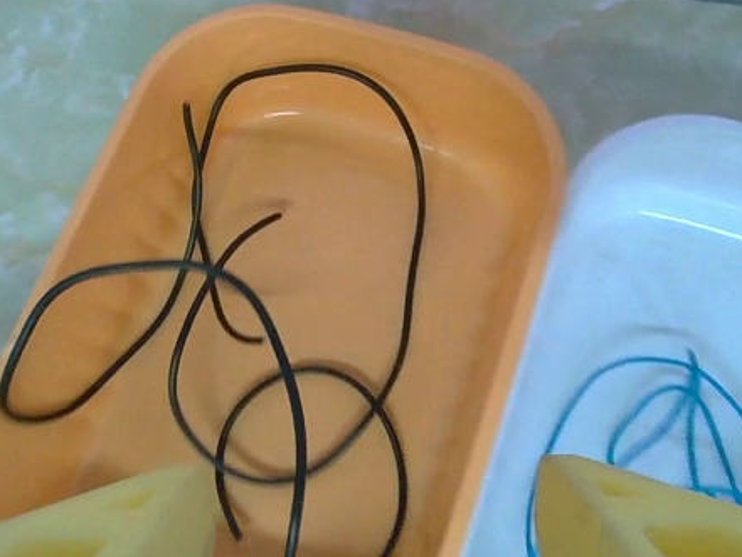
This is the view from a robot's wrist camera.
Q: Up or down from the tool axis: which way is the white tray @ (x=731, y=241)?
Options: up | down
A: down
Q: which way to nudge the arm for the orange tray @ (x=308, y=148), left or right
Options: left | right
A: left
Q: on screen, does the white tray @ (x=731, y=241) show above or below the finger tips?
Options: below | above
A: above
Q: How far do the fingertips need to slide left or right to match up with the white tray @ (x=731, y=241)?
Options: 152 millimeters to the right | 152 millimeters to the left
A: 152 millimeters to the right
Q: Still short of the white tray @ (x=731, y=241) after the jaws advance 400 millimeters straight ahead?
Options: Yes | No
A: No
